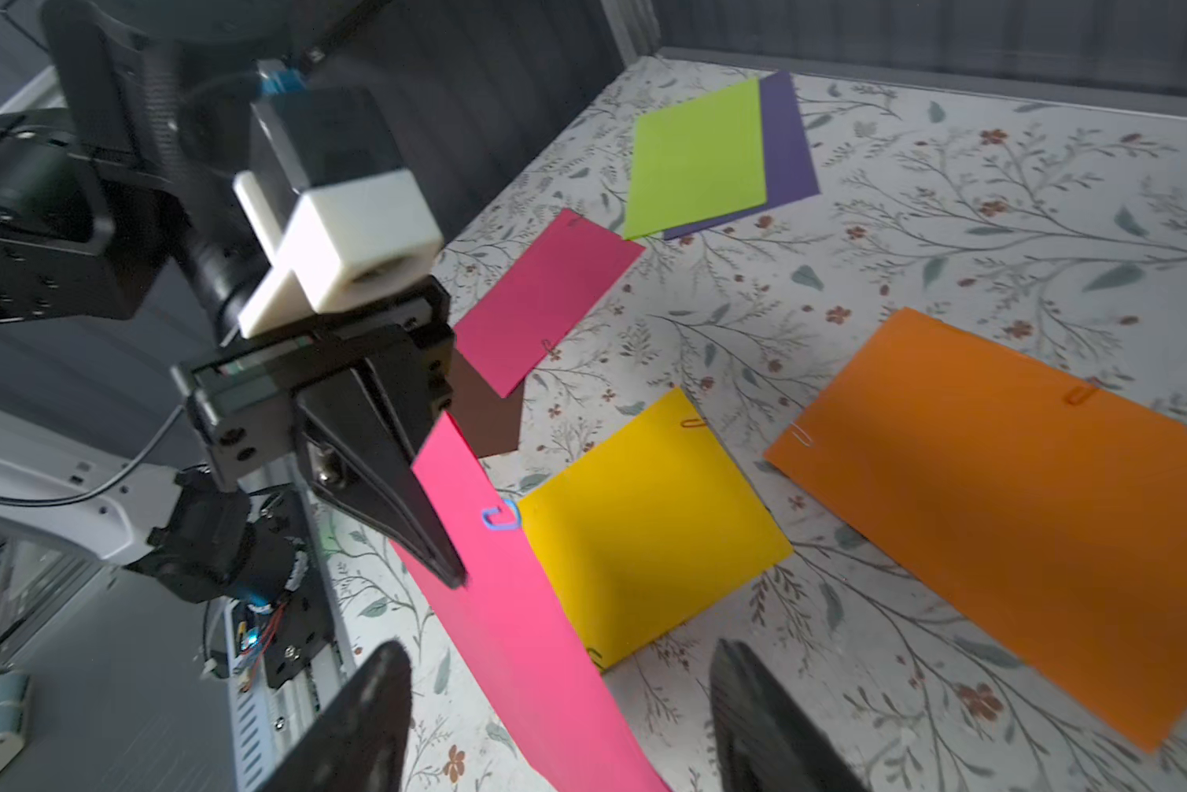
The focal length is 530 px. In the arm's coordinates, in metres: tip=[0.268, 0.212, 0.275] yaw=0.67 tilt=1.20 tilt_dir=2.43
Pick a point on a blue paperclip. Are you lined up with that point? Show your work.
Blue paperclip: at (500, 515)
Spot straight below the gripper: (784, 789)
Error right in the image ≈ -0.035 m
Error up in the image ≈ 0.047 m
Image right, in the arm's axes = (cos(yaw), sin(yaw)) = (cos(0.67), sin(0.67)) = (0.784, 0.621)
Image up, in the arm's axes = (-sin(yaw), cos(yaw)) = (-0.621, 0.784)
Move = error right × image right + error up × image up = -0.035 × (0.784, 0.621) + 0.047 × (-0.621, 0.784) = (-0.057, 0.015) m
Target = tip + move = (0.268, 0.212) + (-0.057, 0.015) = (0.211, 0.227) m
Distance to move = √((-0.057)² + 0.015²) = 0.059 m
Lined up (within 0.02 m)? 0.059 ≥ 0.02, so no
